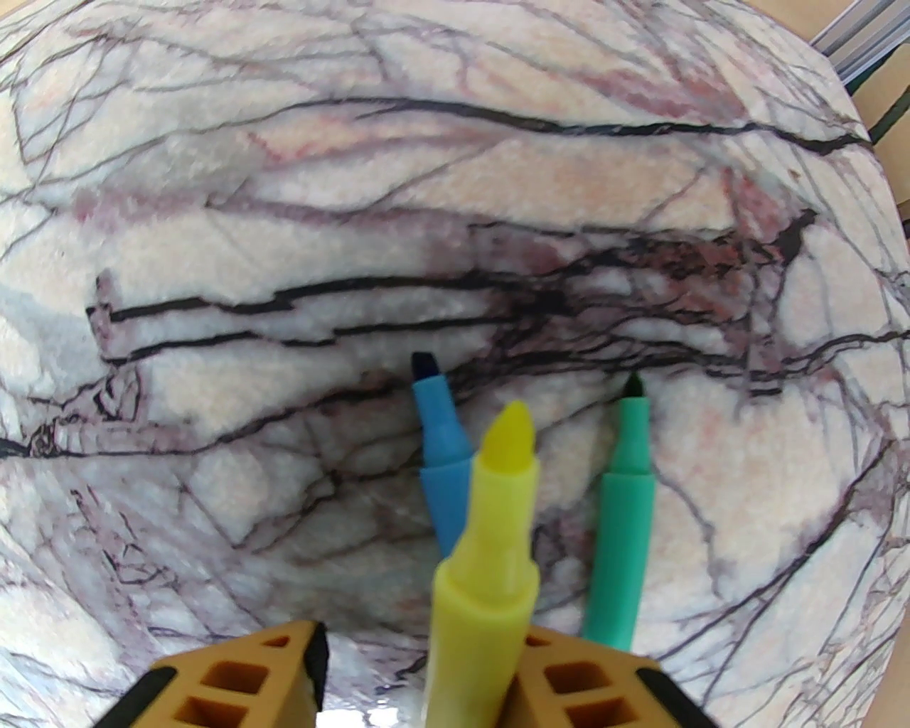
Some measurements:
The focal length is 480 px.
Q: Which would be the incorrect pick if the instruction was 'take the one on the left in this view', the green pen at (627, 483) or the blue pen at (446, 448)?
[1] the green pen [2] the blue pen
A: 1
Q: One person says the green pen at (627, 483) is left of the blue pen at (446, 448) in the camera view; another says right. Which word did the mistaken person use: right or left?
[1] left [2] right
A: 1
